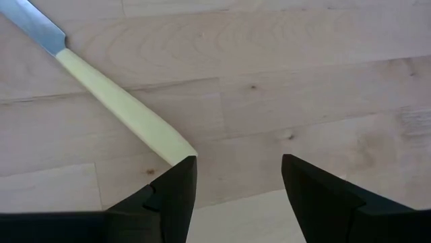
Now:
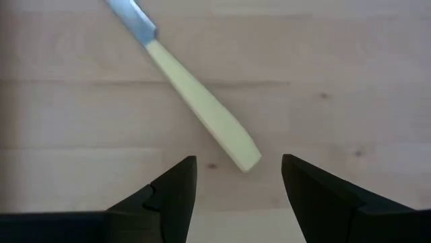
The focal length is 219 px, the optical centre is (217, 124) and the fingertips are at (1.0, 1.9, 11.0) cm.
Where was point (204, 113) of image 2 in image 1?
[131, 120]
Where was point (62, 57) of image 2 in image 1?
out of view
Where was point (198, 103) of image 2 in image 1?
[123, 111]
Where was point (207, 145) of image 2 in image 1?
[141, 152]
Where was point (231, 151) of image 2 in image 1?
[165, 155]
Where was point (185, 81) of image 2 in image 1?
[106, 89]
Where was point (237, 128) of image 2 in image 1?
[167, 131]
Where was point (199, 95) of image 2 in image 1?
[123, 102]
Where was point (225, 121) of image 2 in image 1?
[155, 125]
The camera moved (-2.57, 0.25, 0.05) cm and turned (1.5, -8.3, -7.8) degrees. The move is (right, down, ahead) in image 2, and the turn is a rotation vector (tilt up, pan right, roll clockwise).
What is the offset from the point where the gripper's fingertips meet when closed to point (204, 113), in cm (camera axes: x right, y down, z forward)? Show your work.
Same point in image 1: (131, 120)
Lens distortion: small
Corrected for the turn = (131, 120) rotated by (-1.5, 8.3, 7.8) degrees = (167, 117)
Parallax in x = 167 - 204 = -37 px
Pixels from centre = 167 - 217 = -50 px
Depth = (focal length · move right - pixels from centre · move ahead) / parallax = (219 · (-2.57) - (-50) · 0.05) / (-37) = (-562.83 - (-2.5)) / (-37) = -560.33 / (-37) = 15.1 cm
Right of the camera = (x - centre x) · depth / focal length = (204 - 217) · 15.1 / 219 = -0.9 cm
Down from the camera = (y - centre y) · depth / focal length = (113 - 124) · 15.1 / 219 = -0.8 cm
Offset = (right, down, depth) - fingertips = (-0.9, -0.8, 15.1) - (1.0, 1.9, 11.0) = (-1.9, -2.7, 4.1) cm
Between the fingers? no
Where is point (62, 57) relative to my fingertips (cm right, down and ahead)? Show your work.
Same point in image 1: out of view, so can't triangulate
Estimated depth ≈ 14.9 cm
Right of the camera ≈ -10.7 cm
Down from the camera ≈ -4.6 cm
Offset = (right, down, depth) - fingertips = (-10.7, -4.6, 14.9) - (1.0, 1.9, 11.0) = (-11.7, -6.5, 3.9) cm
Between the fingers? no
